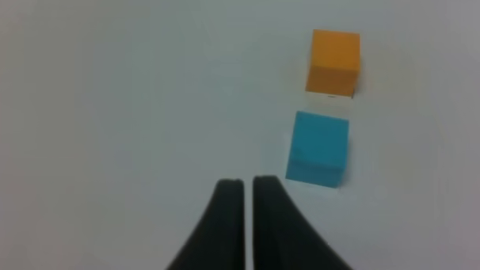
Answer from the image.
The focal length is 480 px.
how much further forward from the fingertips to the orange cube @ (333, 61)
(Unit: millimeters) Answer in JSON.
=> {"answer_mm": 273}
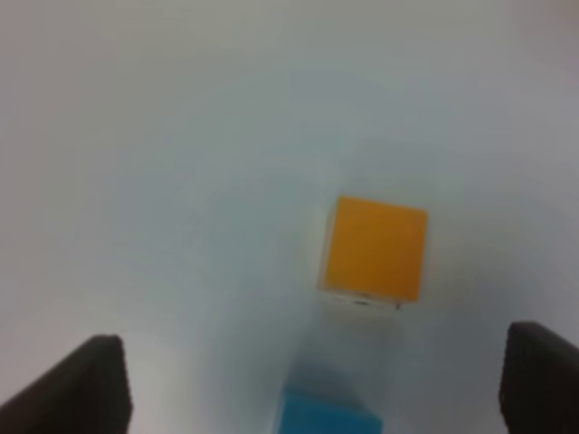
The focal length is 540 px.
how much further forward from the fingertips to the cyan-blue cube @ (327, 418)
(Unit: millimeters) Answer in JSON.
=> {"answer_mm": 73}
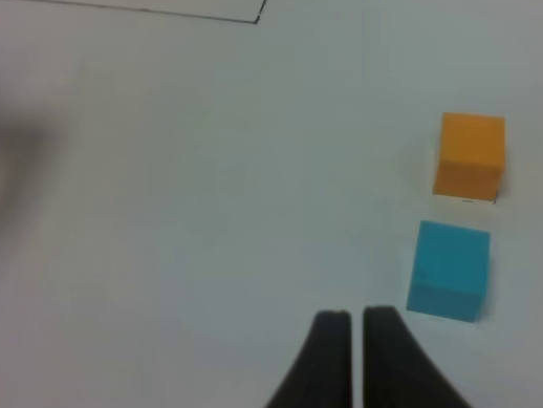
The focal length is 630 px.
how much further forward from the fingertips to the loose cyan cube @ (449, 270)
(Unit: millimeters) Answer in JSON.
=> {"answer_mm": 207}
